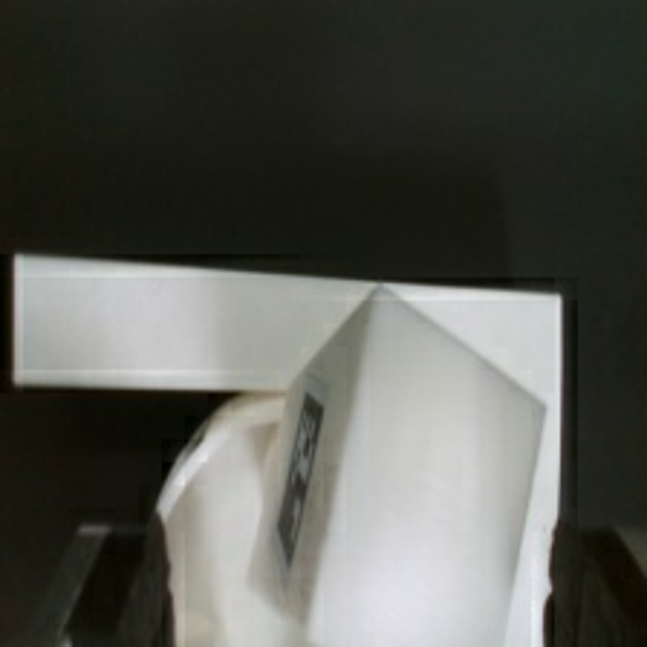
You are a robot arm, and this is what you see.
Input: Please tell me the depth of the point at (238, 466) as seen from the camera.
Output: ~15.5cm
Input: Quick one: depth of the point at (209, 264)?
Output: ~16.2cm
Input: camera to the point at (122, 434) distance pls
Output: ~15.8cm
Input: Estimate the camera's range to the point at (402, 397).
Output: ~7.6cm
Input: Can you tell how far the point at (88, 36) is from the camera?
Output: ~15.3cm
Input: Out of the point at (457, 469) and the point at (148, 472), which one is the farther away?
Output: The point at (148, 472)
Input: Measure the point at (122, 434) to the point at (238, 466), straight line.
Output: ~4.1cm
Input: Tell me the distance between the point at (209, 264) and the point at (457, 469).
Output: ~10.9cm
